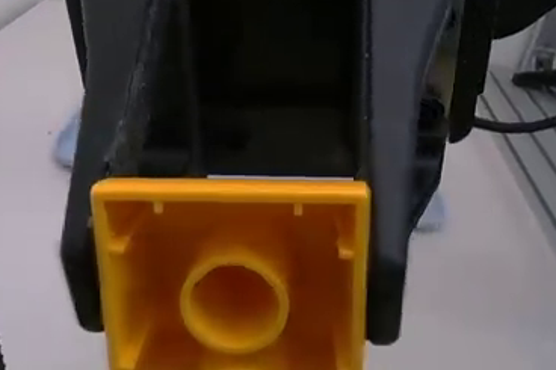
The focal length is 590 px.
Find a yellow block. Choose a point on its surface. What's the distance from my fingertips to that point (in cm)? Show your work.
Where the fingertips would meet: pixel (284, 339), depth ≈ 9.5 cm
Yellow block: pixel (237, 191), depth ≈ 6.4 cm
Forward = object depth - fingertip depth = 6.4 - 9.5 = -3.1 cm
Right of the fingertips ≈ -0.5 cm
Down from the fingertips ≈ -2.7 cm
Straight-line distance = sqrt(forward^2 + right^2 + down^2) = sqrt((-3.1)^2 + (-0.5)^2 + (-2.7)^2) = 4.1 cm
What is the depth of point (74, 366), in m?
0.368
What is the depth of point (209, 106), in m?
0.142
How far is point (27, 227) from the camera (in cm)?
47.0
